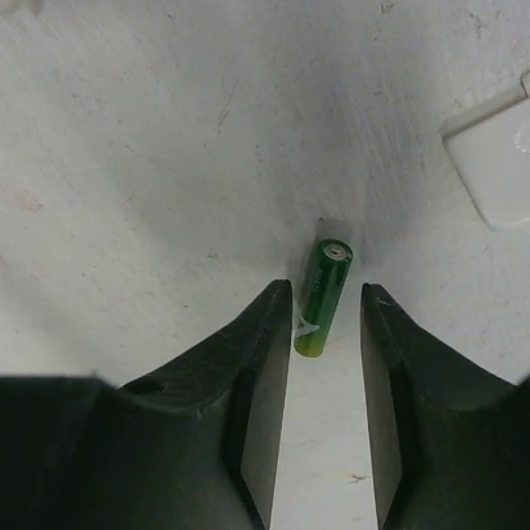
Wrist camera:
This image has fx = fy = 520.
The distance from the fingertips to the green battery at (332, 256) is 0.013 m.
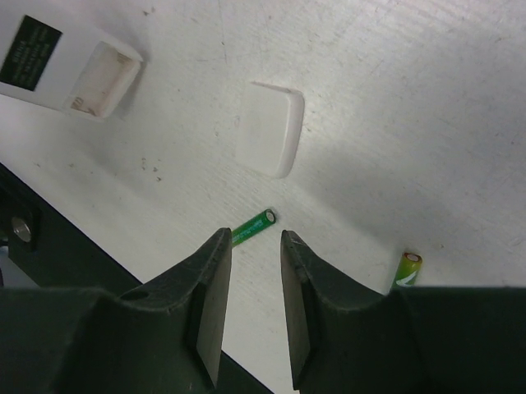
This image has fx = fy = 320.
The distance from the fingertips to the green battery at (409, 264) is 0.084 m.
